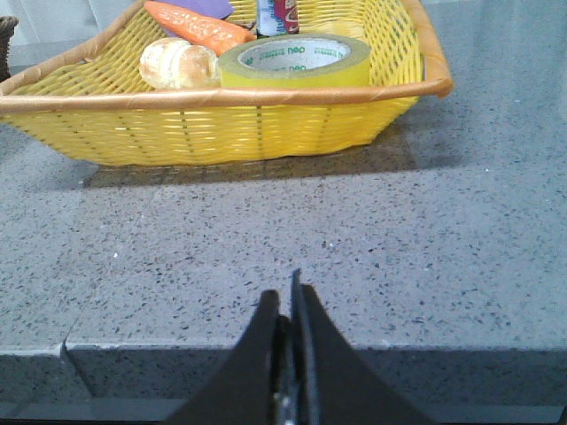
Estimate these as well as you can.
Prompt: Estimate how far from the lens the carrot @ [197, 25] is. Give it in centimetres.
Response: 43.7

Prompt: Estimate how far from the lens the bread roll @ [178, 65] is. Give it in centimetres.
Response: 38.1

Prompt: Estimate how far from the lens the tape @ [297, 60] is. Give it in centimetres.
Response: 36.3

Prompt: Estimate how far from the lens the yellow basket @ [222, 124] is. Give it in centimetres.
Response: 27.8

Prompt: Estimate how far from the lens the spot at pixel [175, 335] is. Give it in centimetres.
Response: 18.8

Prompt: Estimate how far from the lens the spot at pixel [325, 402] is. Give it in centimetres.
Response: 6.6

